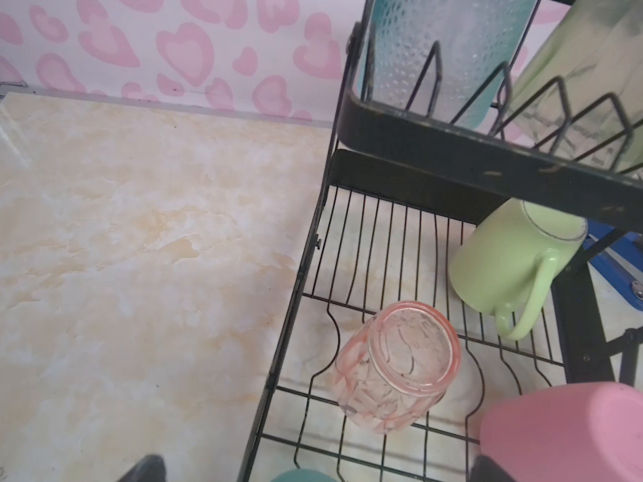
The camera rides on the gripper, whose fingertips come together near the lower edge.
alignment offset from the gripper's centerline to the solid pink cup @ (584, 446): 6.5 in to the right; 3.4 in down
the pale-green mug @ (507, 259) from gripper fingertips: 10.8 in
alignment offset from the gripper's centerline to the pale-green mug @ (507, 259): 6.9 in to the right; 1.1 in down
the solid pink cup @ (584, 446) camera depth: 8.0 in
